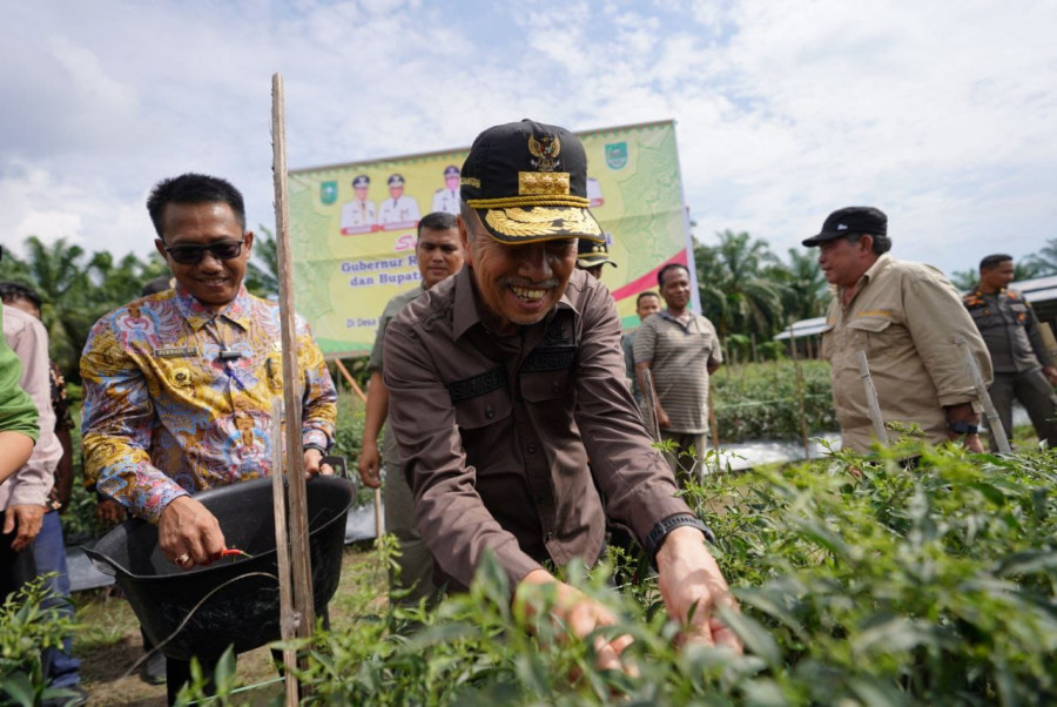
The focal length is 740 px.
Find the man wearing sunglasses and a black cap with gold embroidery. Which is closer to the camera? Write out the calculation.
Man wearing sunglasses: pixel (194, 381), depth ≈ 146.4 cm
Black cap with gold embroidery: pixel (530, 183), depth ≈ 111.0 cm
Compare the depths: 111.0 < 146.4
Closer to the camera: black cap with gold embroidery
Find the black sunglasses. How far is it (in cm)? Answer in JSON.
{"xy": [200, 251], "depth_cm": 147.7}
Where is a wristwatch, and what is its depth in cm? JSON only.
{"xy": [667, 529], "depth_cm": 97.0}
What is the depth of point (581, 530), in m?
1.30
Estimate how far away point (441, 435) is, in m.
1.12
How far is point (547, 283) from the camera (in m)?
1.13
